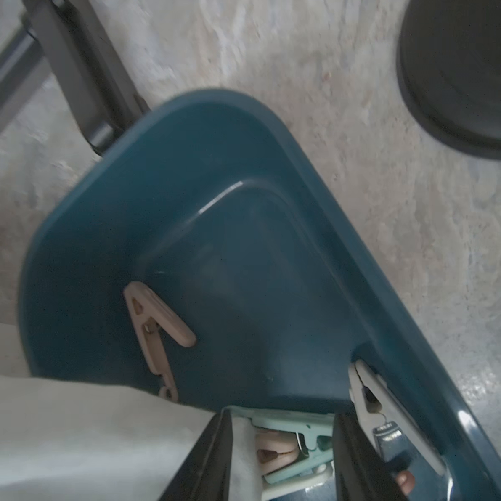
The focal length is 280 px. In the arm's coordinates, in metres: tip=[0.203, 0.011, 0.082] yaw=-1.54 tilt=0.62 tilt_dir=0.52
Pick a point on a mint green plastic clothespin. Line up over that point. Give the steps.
Mint green plastic clothespin: pixel (309, 424)
Spot straight below the gripper: (322, 369)
Error right in the image ≈ -0.005 m
Error up in the image ≈ -0.024 m
Image right, in the arm's axes = (cos(yaw), sin(yaw)) = (cos(-1.54), sin(-1.54)) = (0.031, -1.000)
Image up, in the arm's axes = (-sin(yaw), cos(yaw)) = (1.000, 0.031)
Move = error right × image right + error up × image up = -0.005 × (0.031, -1.000) + (-0.024) × (1.000, 0.031) = (-0.024, 0.004) m
Goal = tip + move = (0.203, 0.011) + (-0.024, 0.004) = (0.179, 0.015) m
Length of the move = √((-0.024)² + 0.004²) = 0.024 m
Already lined up (within 0.02 m)? 0.024 ≥ 0.02, so no
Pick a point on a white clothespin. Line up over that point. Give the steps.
White clothespin: pixel (379, 409)
Spot straight below the gripper: (322, 369)
Error right in the image ≈ 0.031 m
Error up in the image ≈ -0.012 m
Image right, in the arm's axes = (cos(yaw), sin(yaw)) = (cos(-1.54), sin(-1.54)) = (0.031, -1.000)
Image up, in the arm's axes = (-sin(yaw), cos(yaw)) = (1.000, 0.031)
Move = error right × image right + error up × image up = 0.031 × (0.031, -1.000) + (-0.012) × (1.000, 0.031) = (-0.011, -0.031) m
Goal = tip + move = (0.203, 0.011) + (-0.011, -0.031) = (0.192, -0.020) m
Length of the move = √((-0.011)² + (-0.031)²) = 0.033 m
Already lined up (within 0.02 m)? 0.033 ≥ 0.02, so no
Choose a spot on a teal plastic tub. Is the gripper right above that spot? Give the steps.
Teal plastic tub: pixel (205, 212)
Spot straight below the gripper: (322, 369)
Error right in the image ≈ -0.075 m
Error up in the image ≈ 0.088 m
Image right, in the arm's axes = (cos(yaw), sin(yaw)) = (cos(-1.54), sin(-1.54)) = (0.031, -1.000)
Image up, in the arm's axes = (-sin(yaw), cos(yaw)) = (1.000, 0.031)
Move = error right × image right + error up × image up = -0.075 × (0.031, -1.000) + 0.088 × (1.000, 0.031) = (0.086, 0.078) m
Goal = tip + move = (0.203, 0.011) + (0.086, 0.078) = (0.289, 0.089) m
Length of the move = √(0.086² + 0.078²) = 0.116 m
Lined up (within 0.02 m)? 0.116 ≥ 0.02, so no
